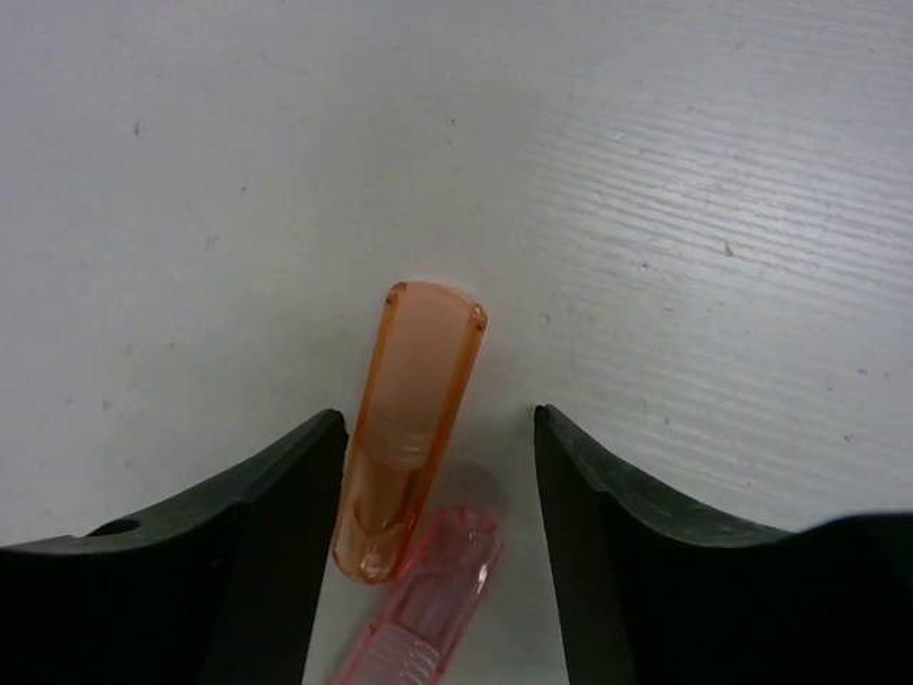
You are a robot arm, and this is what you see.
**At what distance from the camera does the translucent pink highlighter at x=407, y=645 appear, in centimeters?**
15.6 cm

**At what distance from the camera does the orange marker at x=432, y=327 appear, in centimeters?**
14.4 cm

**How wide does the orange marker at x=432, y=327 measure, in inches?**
0.9 in

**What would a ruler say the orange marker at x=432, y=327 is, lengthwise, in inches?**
3.3 in

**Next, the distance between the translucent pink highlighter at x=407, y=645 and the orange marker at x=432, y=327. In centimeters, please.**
8.9 cm

